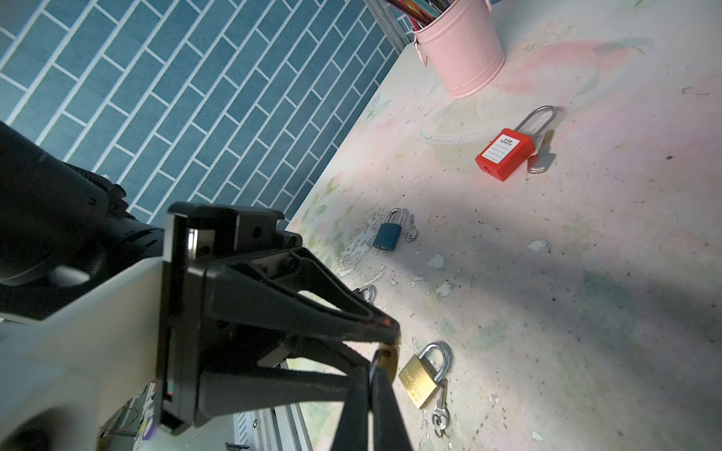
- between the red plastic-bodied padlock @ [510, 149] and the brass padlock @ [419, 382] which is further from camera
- The red plastic-bodied padlock is further.
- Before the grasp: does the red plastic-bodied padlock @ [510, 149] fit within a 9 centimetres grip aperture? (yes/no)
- yes
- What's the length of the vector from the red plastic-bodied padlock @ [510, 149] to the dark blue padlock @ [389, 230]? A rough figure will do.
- Approximately 17 centimetres.
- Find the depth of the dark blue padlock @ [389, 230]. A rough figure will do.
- Close to 36 centimetres.
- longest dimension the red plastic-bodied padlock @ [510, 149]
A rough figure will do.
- Roughly 10 centimetres.
